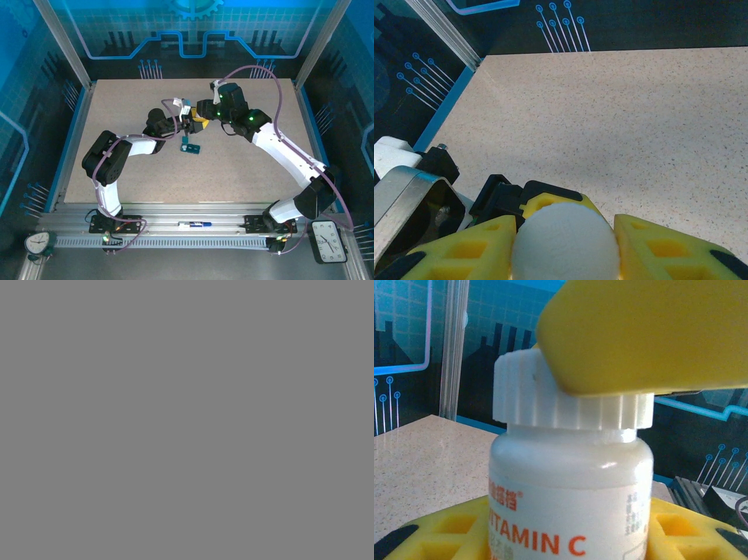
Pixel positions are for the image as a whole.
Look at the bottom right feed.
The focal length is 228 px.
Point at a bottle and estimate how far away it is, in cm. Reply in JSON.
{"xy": [567, 478], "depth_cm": 4.5}
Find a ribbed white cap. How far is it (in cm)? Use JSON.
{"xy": [550, 396], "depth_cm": 4.6}
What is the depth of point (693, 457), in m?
0.638
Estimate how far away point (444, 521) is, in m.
0.065
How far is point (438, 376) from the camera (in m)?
0.662
